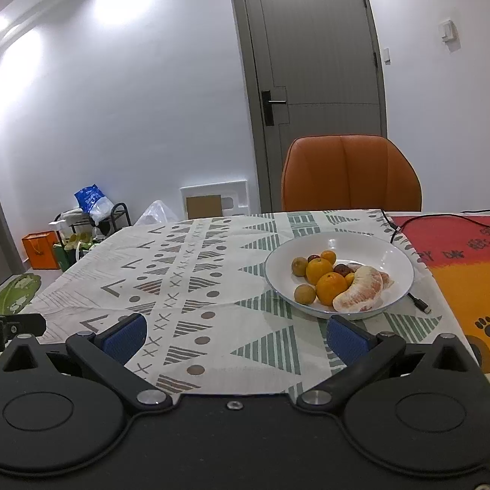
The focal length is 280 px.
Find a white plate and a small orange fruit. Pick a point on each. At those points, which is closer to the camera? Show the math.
White plate: at (351, 247), depth ≈ 42.0 cm
Small orange fruit: at (332, 285), depth ≈ 32.5 cm
Comparison: 32.5 < 42.0
Closer: small orange fruit
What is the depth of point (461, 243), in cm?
42.9
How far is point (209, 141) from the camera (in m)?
1.741
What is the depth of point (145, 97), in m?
1.643
